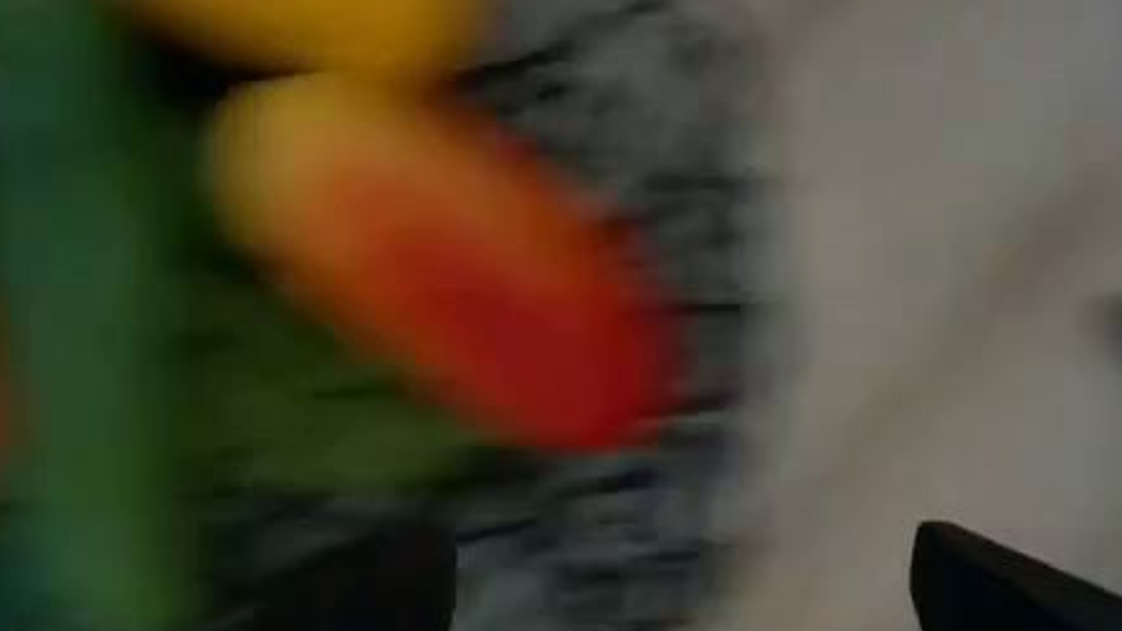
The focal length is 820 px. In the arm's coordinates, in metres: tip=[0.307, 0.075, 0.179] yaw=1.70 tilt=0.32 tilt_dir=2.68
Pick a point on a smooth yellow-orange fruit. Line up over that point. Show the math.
Smooth yellow-orange fruit: pixel (373, 19)
Going straight down, the gripper lands at: (589, 465)
Gap right in the image ≈ -0.051 m
Gap up in the image ≈ 0.106 m
Image right, in the arm's axes = (cos(yaw), sin(yaw)) = (cos(1.70), sin(1.70)) = (-0.129, 0.992)
Image up, in the arm's axes = (-sin(yaw), cos(yaw)) = (-0.992, -0.129)
Move = gap right × image right + gap up × image up = -0.051 × (-0.129, 0.992) + 0.106 × (-0.992, -0.129) = (-0.099, -0.064) m
Goal = tip + move = (0.307, 0.075) + (-0.099, -0.064) = (0.208, 0.011) m
Distance to move = √((-0.099)² + (-0.064)²) = 0.118 m
Already lined up (within 0.02 m)? 0.118 ≥ 0.02, so no
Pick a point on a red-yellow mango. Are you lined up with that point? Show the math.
Red-yellow mango: pixel (424, 236)
Going straight down, the gripper lands at: (589, 465)
Gap right in the image ≈ -0.038 m
Gap up in the image ≈ 0.053 m
Image right, in the arm's axes = (cos(yaw), sin(yaw)) = (cos(1.70), sin(1.70)) = (-0.129, 0.992)
Image up, in the arm's axes = (-sin(yaw), cos(yaw)) = (-0.992, -0.129)
Move = gap right × image right + gap up × image up = -0.038 × (-0.129, 0.992) + 0.053 × (-0.992, -0.129) = (-0.048, -0.045) m
Goal = tip + move = (0.307, 0.075) + (-0.048, -0.045) = (0.259, 0.030) m
Distance to move = √((-0.048)² + (-0.045)²) = 0.066 m
Lined up (within 0.02 m)? 0.066 ≥ 0.02, so no
